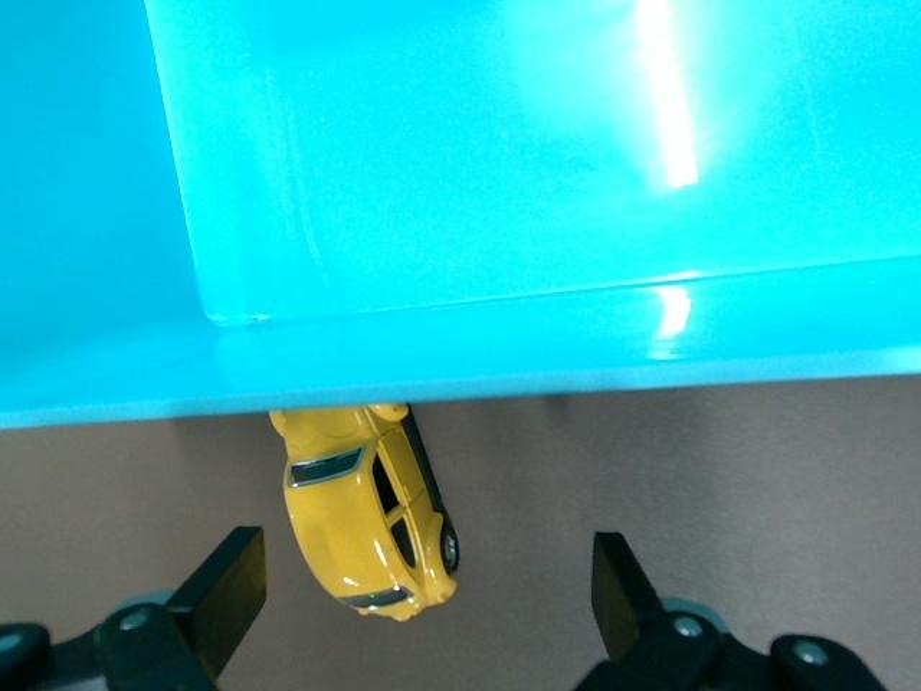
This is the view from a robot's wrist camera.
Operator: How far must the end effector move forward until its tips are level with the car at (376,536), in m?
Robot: 0.021
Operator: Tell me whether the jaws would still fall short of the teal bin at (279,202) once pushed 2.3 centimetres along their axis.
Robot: yes
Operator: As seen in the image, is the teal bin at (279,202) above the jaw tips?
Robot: yes
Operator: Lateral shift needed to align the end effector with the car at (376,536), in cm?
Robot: 1.9 to the left
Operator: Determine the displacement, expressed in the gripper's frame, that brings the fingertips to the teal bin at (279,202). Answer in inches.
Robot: 2.3 to the left, 4.5 up, 2.2 forward
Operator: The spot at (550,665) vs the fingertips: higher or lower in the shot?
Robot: lower
